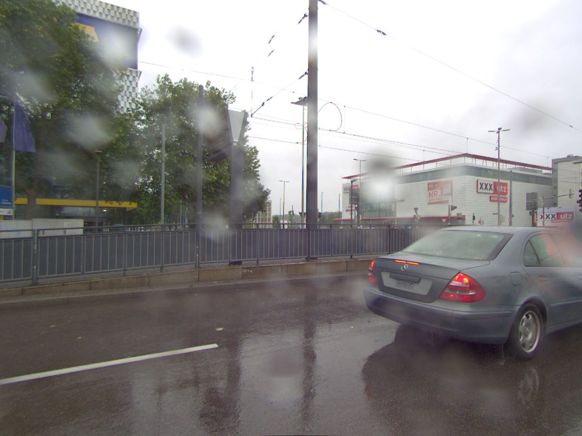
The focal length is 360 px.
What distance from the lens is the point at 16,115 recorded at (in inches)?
1119

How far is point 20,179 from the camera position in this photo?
3144 centimetres

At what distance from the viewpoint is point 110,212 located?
2061 inches

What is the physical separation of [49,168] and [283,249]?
3267 cm

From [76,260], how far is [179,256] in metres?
1.84

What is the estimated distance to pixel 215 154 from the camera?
939 cm

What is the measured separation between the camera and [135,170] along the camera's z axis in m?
35.9

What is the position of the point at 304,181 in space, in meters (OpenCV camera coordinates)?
(0.37, -0.94, 9.72)

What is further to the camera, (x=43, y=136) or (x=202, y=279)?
(x=43, y=136)

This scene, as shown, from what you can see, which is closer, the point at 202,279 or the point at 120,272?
the point at 120,272

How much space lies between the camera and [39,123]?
32581 mm

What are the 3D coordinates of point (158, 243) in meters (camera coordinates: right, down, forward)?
(-2.74, 0.52, 7.52)

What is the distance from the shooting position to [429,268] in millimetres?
3599

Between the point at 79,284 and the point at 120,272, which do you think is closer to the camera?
the point at 79,284

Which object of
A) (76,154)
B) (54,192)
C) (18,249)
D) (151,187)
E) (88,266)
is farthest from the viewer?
(54,192)

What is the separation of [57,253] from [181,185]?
30922mm

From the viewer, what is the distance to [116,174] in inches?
1239

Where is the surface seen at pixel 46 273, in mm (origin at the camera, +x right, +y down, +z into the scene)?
(-4350, 944, 6526)

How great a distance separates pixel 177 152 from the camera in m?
38.5

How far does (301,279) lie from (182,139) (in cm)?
3106

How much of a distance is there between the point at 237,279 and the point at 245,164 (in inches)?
1229

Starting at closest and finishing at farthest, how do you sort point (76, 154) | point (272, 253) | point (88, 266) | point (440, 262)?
point (440, 262) → point (88, 266) → point (272, 253) → point (76, 154)

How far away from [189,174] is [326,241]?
2920 centimetres
